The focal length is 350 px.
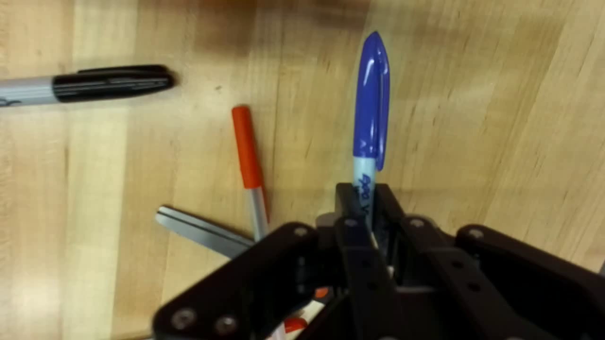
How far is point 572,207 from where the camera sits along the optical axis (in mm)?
220

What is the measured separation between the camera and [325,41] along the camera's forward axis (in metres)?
0.175

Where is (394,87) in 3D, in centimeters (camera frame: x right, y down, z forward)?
(4.9, -4.4, 18.6)

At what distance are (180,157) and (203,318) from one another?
0.118 m

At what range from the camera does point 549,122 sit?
0.660ft

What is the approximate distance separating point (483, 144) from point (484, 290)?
0.137m

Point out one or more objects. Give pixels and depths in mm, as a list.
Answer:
- blue pen [371, 104]: 147 mm
- black marker [114, 84]: 155 mm

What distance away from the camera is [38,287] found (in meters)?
0.198

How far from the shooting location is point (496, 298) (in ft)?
0.271

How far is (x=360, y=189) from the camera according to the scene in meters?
0.157

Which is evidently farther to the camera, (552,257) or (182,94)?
(182,94)

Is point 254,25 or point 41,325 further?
point 41,325

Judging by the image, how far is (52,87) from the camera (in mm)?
151

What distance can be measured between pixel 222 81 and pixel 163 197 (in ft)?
0.232

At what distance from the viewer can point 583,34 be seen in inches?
7.41

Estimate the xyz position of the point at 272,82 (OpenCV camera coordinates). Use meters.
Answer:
(-0.016, -0.045, 0.178)

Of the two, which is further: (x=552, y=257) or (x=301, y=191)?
(x=301, y=191)

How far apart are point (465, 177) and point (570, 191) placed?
71mm
